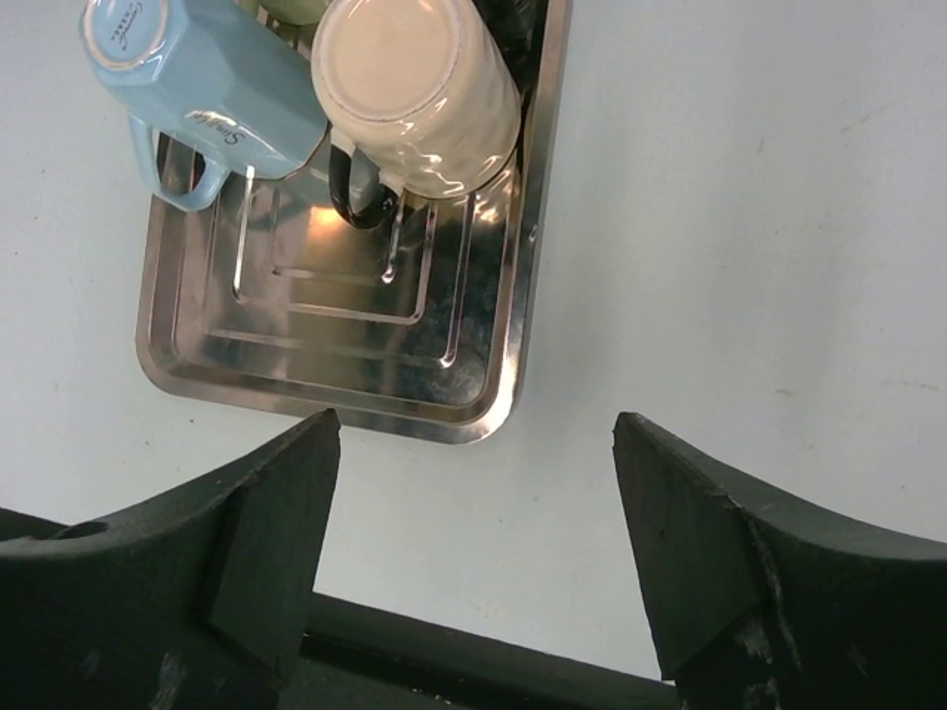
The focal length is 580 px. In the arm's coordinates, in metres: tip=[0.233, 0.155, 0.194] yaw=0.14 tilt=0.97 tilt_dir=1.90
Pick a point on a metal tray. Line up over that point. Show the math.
Metal tray: at (277, 309)
Going straight down, the gripper lands at: (568, 406)
Gap right in the picture ≈ -0.182 m
Gap up in the picture ≈ 0.061 m
Picture right, in the arm's axes = (cos(yaw), sin(yaw)) = (cos(0.14), sin(0.14)) = (0.990, 0.140)
Picture up, in the arm's axes = (-sin(yaw), cos(yaw)) = (-0.140, 0.990)
Move = gap right × picture right + gap up × picture up = -0.182 × (0.990, 0.140) + 0.061 × (-0.140, 0.990) = (-0.189, 0.035) m
Goal = tip + move = (0.233, 0.155) + (-0.189, 0.035) = (0.044, 0.190) m
Length of the move = √((-0.189)² + 0.035²) = 0.192 m
Lined up to begin with (within 0.02 m)? 0.192 ≥ 0.02, so no
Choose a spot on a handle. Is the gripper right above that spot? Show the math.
Handle: at (212, 181)
Going straight down, the gripper lands at: (568, 406)
Gap right in the picture ≈ -0.213 m
Gap up in the picture ≈ 0.140 m
Picture right, in the arm's axes = (cos(yaw), sin(yaw)) = (cos(0.14), sin(0.14)) = (0.990, 0.140)
Picture up, in the arm's axes = (-sin(yaw), cos(yaw)) = (-0.140, 0.990)
Move = gap right × picture right + gap up × picture up = -0.213 × (0.990, 0.140) + 0.140 × (-0.140, 0.990) = (-0.230, 0.109) m
Goal = tip + move = (0.233, 0.155) + (-0.230, 0.109) = (0.003, 0.264) m
Length of the move = √((-0.230)² + 0.109²) = 0.255 m
Lined up (within 0.02 m)? 0.255 ≥ 0.02, so no
